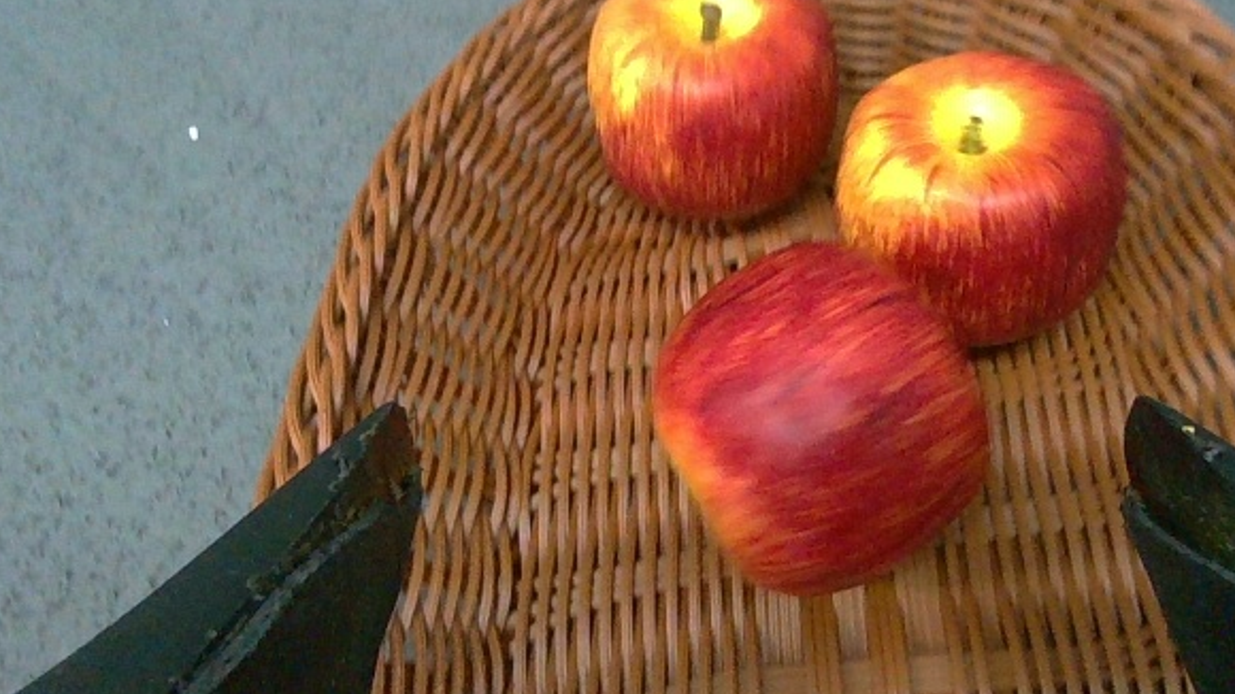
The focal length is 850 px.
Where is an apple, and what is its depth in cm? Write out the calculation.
Pixel: (818, 411)
Opposite edges: (738, 273), (904, 553)
Apparent span = √((904 - 738)² + (553 - 273)²) = 326 px
Actual span ≈ 6.4 cm
Distance = focal length × actual span / apparent span = 850 × 6.4 / 326 = 16.7 cm
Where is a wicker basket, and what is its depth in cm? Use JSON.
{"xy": [501, 296], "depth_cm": 24.8}
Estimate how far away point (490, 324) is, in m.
0.242
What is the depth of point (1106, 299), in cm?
23.5
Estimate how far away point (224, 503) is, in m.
0.253
